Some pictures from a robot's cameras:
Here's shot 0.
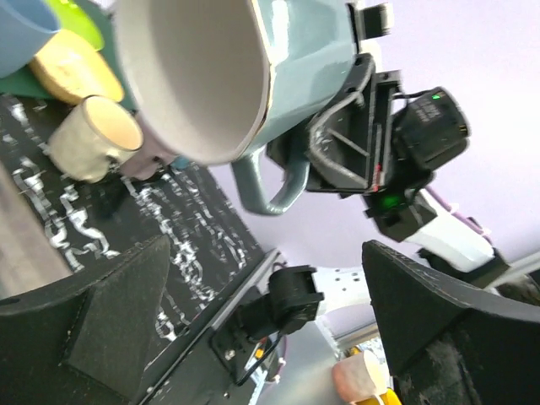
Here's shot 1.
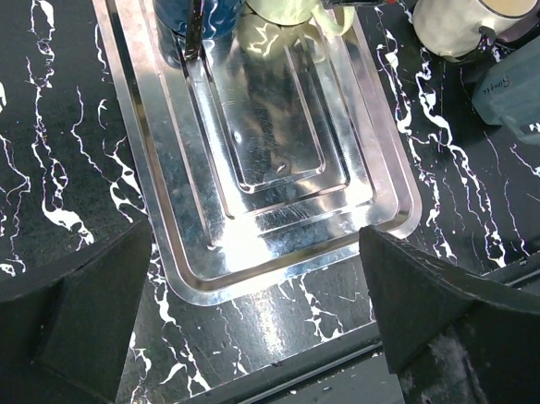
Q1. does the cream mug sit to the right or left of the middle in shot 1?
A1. right

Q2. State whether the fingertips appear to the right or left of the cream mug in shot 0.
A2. right

